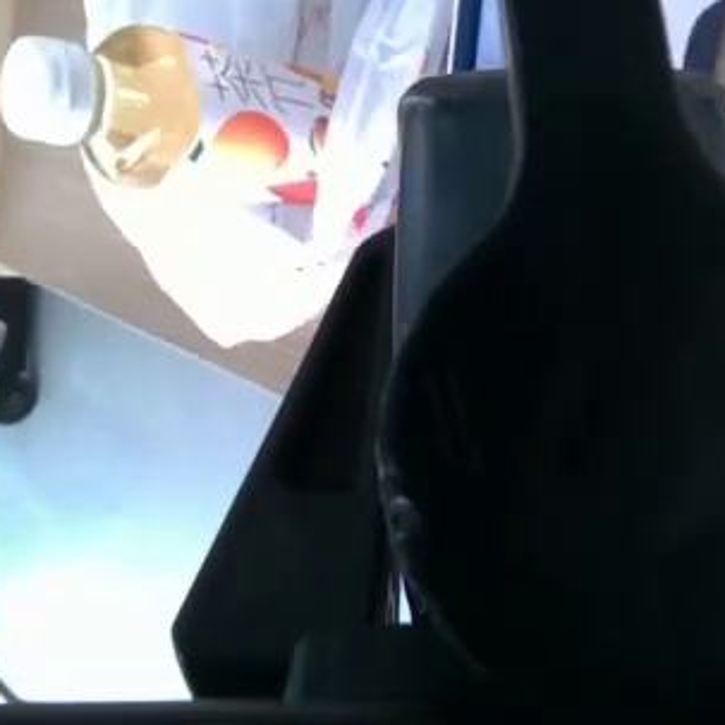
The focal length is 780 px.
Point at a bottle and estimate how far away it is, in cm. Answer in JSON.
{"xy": [175, 111], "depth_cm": 32.1}
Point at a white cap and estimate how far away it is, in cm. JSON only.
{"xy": [49, 82], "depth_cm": 29.5}
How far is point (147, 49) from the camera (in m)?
0.32
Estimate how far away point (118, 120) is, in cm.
31.4
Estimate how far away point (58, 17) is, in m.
0.63
